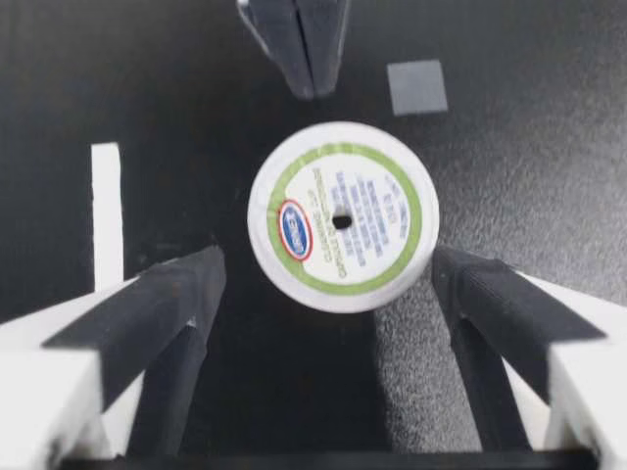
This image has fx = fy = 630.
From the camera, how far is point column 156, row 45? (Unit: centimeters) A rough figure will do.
Approx. 20cm.
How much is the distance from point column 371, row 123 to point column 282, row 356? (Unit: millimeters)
Approx. 79mm.
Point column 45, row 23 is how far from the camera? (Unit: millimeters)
Approx. 205mm.
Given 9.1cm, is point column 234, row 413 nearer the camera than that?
No.
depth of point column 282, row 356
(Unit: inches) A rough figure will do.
Approx. 7in.
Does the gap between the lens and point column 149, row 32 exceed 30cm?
No.
